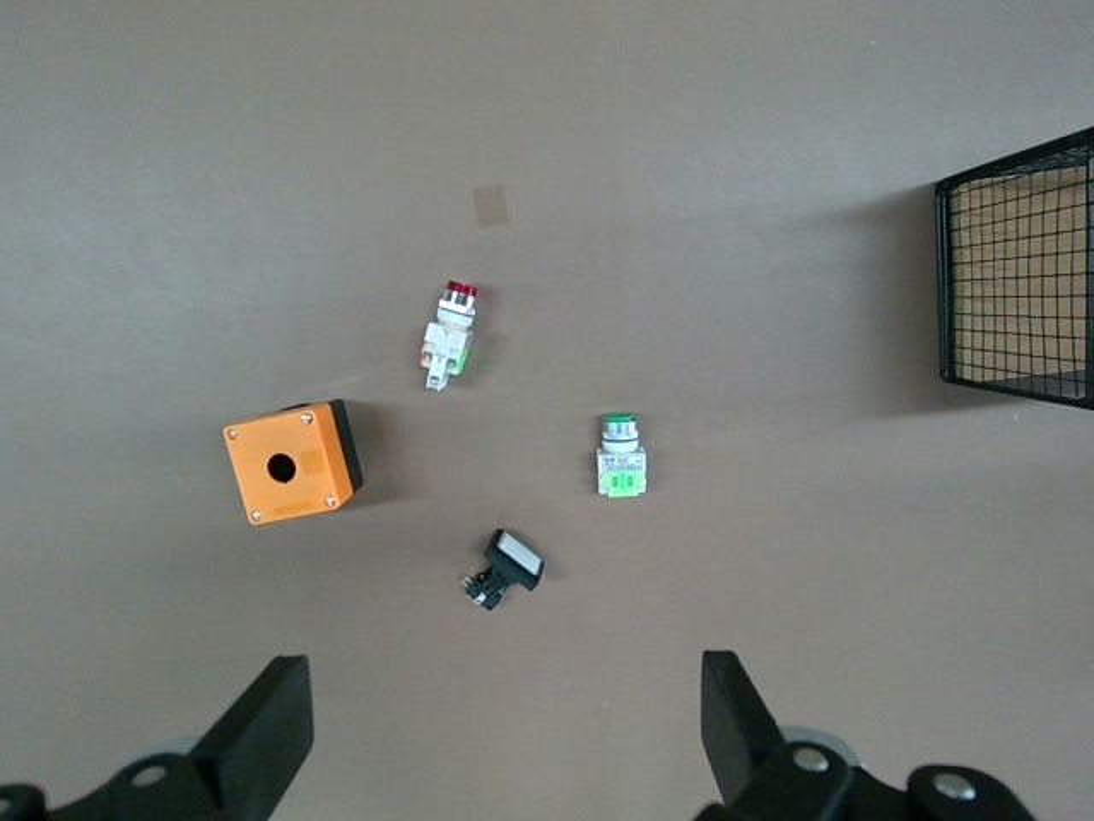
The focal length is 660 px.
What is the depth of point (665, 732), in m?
0.592
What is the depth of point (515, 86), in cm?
50.1
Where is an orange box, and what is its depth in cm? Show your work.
Location: (294, 457)
Endpoints: (236, 478), (355, 448)
Size in pixels = sqrt((355 - 236)^2 + (478 - 448)^2) = 123 px
True size ≈ 9.0 cm
Distance = focal length * true size / size in pixels = 660 * 9.0 / 123 = 48.3 cm
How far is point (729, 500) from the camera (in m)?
0.555
